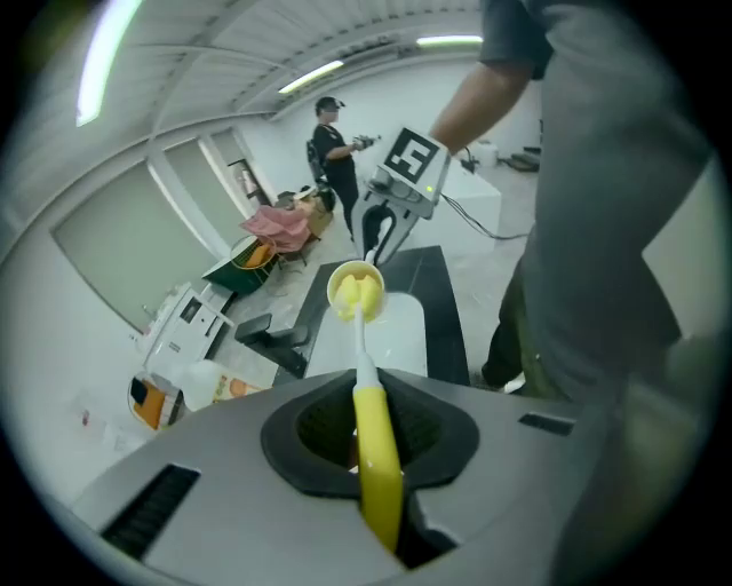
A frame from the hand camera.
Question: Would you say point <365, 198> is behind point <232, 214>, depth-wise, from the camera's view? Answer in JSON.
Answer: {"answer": false}

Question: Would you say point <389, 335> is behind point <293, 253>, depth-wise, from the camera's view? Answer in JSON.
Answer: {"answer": false}

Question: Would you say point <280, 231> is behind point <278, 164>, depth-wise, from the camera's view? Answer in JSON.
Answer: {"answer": false}

